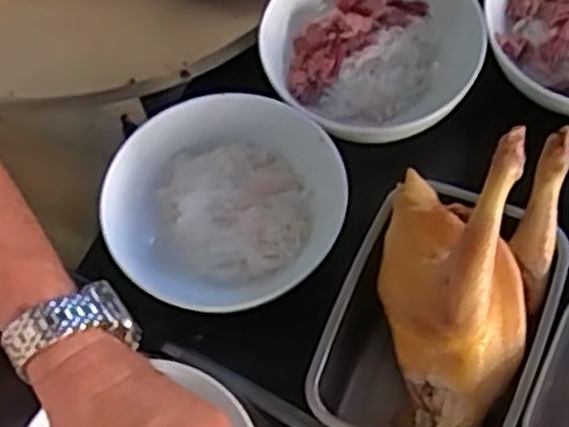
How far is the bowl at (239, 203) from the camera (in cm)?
69.2
